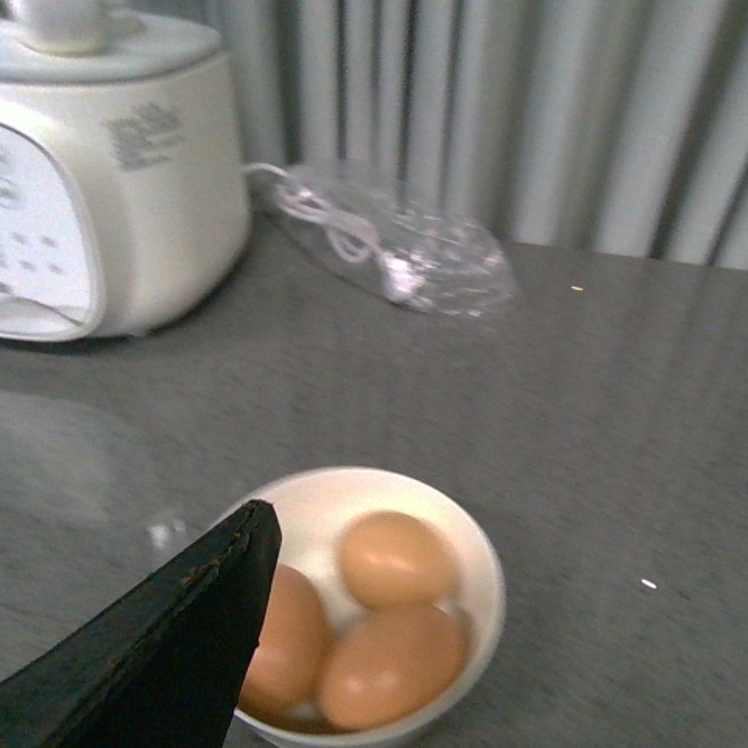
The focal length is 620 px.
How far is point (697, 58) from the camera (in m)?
0.52
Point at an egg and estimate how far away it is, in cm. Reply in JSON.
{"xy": [399, 658], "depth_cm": 21.8}
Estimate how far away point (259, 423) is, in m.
0.37
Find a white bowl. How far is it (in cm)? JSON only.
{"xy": [317, 502], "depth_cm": 28.1}
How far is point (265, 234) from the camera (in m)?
0.58
